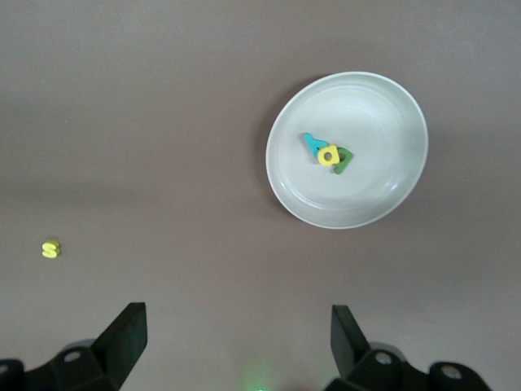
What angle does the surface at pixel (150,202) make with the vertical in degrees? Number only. 90
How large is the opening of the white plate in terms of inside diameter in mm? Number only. 189
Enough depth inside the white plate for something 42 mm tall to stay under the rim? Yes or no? no
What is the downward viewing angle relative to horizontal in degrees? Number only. 66
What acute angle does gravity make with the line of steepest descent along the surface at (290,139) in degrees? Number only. 80
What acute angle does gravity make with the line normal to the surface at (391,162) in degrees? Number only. 15
